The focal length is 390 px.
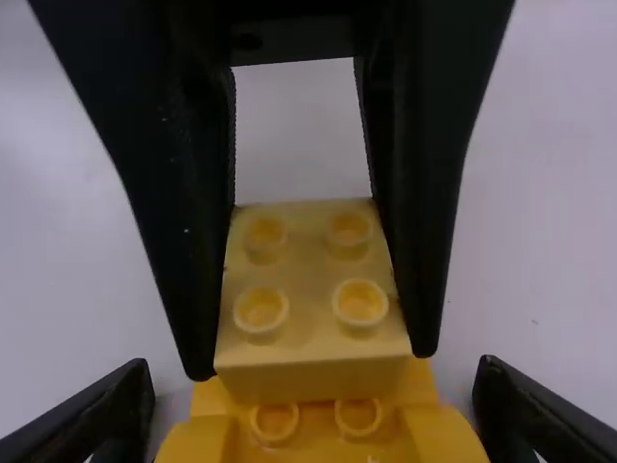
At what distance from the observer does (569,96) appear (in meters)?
0.200

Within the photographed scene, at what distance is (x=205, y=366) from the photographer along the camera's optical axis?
7.1cm

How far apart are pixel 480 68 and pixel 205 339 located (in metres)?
0.061

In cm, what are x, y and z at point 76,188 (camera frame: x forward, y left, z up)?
(15.9, 9.4, 1.7)

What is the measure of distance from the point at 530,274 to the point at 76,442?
0.421ft

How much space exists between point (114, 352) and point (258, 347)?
0.208ft

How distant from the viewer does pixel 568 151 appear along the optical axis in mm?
169

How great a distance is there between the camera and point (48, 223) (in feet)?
0.477

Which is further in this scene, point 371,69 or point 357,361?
point 371,69

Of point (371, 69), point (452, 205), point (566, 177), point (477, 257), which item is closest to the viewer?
point (452, 205)

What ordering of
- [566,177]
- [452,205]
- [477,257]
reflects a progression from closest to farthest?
[452,205], [477,257], [566,177]

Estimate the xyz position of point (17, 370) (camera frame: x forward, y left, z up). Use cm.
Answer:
(10.7, 8.0, -3.8)

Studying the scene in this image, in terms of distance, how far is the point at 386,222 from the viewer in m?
0.083

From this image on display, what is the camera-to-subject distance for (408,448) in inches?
2.73

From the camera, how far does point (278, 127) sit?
185 mm

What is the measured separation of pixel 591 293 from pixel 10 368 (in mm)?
172

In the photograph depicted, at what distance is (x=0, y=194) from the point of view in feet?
0.514

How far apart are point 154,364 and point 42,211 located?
8.5 centimetres

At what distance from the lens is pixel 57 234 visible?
5.56 inches

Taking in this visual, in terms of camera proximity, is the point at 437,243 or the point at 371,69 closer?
the point at 437,243

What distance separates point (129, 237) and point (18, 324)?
4.2cm

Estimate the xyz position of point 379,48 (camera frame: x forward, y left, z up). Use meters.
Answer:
(0.083, -0.015, 0.039)

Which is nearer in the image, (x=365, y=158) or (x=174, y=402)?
(x=174, y=402)
